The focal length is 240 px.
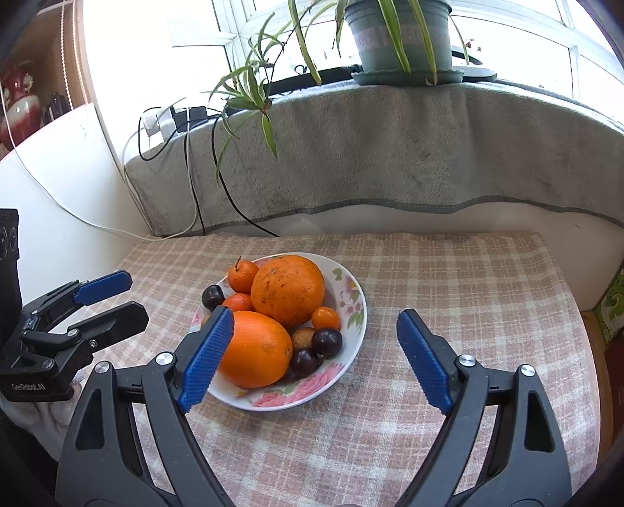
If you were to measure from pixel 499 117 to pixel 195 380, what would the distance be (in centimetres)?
34.2

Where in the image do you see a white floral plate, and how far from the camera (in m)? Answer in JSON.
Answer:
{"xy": [347, 343], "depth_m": 0.183}

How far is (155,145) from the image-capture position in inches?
15.59

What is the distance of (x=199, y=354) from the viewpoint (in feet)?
0.246

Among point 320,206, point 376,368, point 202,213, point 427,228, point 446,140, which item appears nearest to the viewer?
point 376,368

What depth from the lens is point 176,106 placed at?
15.06 inches

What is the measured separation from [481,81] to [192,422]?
58.7 cm

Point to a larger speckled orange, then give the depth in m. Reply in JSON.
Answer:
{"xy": [288, 291], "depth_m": 0.199}

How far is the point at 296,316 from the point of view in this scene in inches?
7.90

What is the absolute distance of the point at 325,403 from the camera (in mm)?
169

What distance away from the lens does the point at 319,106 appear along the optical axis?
9.95 inches

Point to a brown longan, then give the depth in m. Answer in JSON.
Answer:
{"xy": [303, 337], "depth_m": 0.193}

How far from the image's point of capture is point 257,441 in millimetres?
146

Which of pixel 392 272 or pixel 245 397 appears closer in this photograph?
pixel 245 397

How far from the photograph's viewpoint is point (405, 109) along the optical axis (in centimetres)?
22.0

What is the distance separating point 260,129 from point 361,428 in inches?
13.75

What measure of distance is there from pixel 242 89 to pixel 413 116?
181mm

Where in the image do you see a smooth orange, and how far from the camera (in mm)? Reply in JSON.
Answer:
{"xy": [256, 351], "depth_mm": 157}

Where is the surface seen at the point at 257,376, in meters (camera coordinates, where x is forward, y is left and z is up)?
(0.156, 0.042, -0.097)

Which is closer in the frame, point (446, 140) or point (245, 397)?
point (245, 397)

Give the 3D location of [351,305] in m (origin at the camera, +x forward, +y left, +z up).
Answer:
(0.213, -0.034, -0.054)
